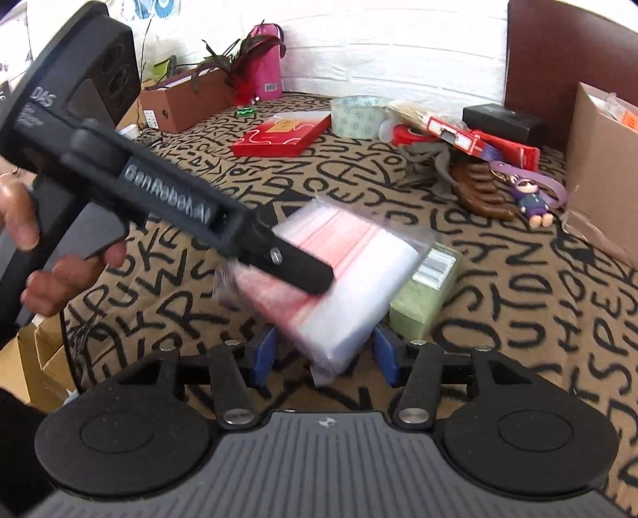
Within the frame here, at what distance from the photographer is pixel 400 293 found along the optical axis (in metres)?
0.162

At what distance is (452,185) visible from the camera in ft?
0.821

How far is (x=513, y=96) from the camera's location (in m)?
0.356

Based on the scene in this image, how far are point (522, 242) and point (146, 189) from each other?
0.854ft

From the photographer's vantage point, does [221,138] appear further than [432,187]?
Yes

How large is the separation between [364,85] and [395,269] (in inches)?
20.49

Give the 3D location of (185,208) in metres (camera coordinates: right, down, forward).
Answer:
(-0.050, -0.018, 0.097)

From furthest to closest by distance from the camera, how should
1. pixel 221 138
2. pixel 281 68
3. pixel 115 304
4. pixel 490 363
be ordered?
pixel 281 68, pixel 221 138, pixel 115 304, pixel 490 363

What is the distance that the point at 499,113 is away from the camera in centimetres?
32.0

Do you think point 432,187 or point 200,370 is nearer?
point 200,370

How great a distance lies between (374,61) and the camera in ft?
1.588

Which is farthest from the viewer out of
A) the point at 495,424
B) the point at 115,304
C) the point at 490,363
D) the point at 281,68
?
the point at 281,68

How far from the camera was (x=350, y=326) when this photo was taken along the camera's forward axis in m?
0.142

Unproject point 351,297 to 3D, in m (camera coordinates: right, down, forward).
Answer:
(0.014, 0.019, 0.153)

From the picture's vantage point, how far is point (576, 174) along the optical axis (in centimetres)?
20.6

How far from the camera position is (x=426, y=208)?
25.8cm

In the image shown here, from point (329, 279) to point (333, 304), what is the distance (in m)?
0.012

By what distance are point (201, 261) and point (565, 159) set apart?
0.488 metres

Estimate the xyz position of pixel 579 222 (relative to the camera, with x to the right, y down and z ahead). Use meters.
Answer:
(0.231, -0.034, 0.198)

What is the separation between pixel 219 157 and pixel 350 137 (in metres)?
0.185

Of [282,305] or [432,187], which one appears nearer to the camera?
[282,305]

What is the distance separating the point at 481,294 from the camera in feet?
0.601

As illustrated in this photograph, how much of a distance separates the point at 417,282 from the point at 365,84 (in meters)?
0.520
